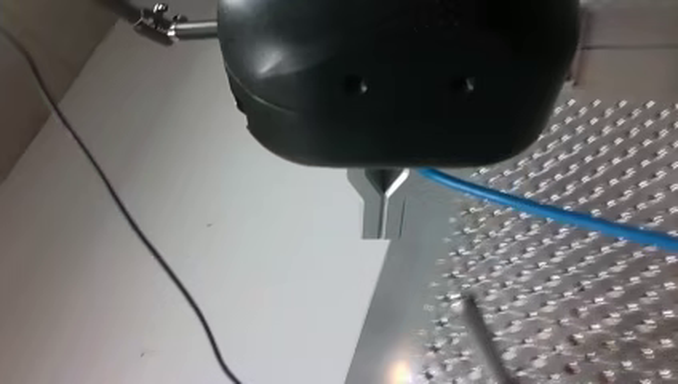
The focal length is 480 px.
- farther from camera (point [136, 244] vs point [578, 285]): Point [136, 244].
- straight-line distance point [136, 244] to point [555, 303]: 1.36 m.
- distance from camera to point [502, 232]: 0.39 m.
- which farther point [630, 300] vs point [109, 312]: Point [109, 312].
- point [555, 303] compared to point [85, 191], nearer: Point [555, 303].
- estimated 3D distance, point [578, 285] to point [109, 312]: 1.31 m.
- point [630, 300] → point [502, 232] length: 0.10 m.
